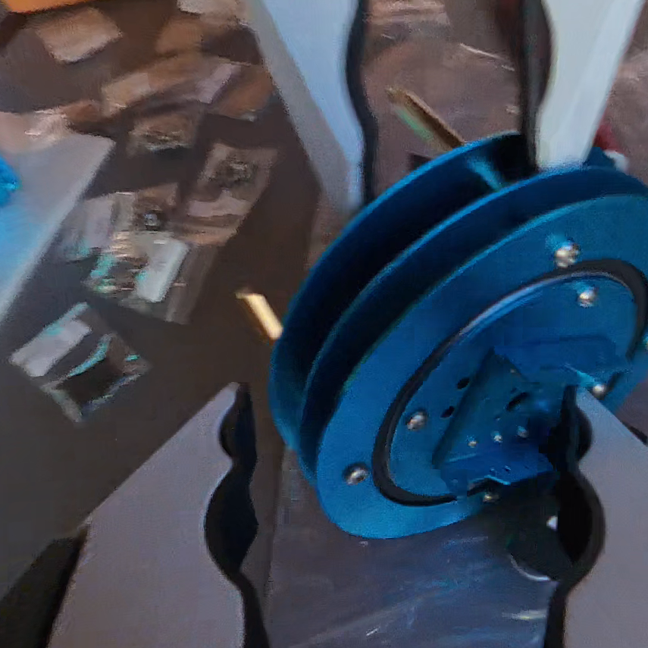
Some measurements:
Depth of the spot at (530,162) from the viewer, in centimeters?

Roughly 13.2 centimeters from the viewpoint.

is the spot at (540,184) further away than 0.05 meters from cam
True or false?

true

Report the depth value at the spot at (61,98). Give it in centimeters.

That's 42.1 centimeters.

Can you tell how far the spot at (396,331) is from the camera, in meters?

About 0.120 meters.

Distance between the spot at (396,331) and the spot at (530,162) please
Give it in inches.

It comes to 1.9 inches.

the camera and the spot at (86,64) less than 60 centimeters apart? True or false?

true

